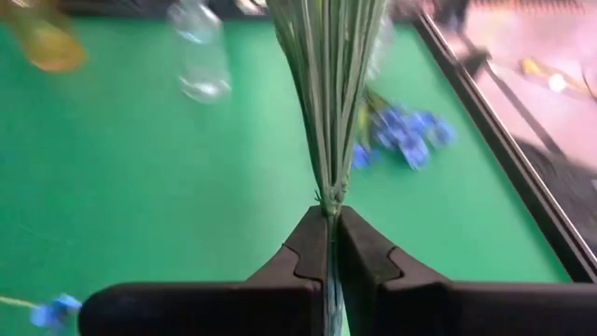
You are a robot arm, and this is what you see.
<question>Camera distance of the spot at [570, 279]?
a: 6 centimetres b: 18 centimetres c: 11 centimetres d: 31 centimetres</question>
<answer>d</answer>
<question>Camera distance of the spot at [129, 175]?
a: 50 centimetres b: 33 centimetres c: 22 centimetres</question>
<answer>b</answer>
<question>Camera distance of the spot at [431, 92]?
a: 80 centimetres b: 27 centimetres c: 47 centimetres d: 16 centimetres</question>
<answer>c</answer>
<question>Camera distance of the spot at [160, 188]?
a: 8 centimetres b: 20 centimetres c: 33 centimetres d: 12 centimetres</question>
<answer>c</answer>
